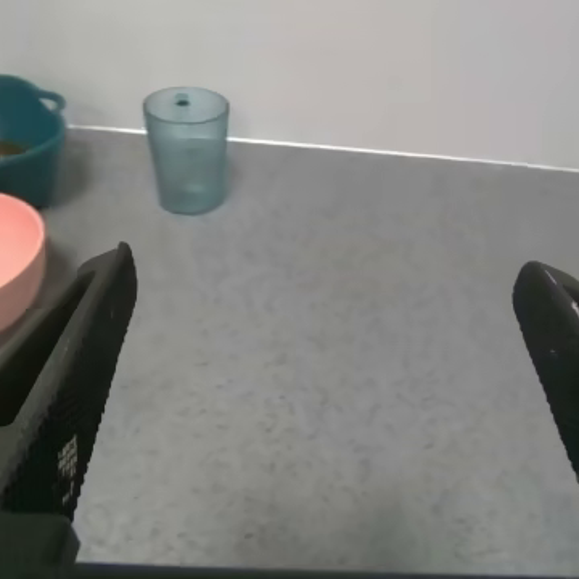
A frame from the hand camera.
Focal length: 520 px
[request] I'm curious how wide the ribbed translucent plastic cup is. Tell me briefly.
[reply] 72 mm
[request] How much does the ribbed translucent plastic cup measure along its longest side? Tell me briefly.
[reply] Looks like 130 mm.
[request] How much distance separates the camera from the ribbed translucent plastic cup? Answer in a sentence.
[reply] It's 549 mm away.
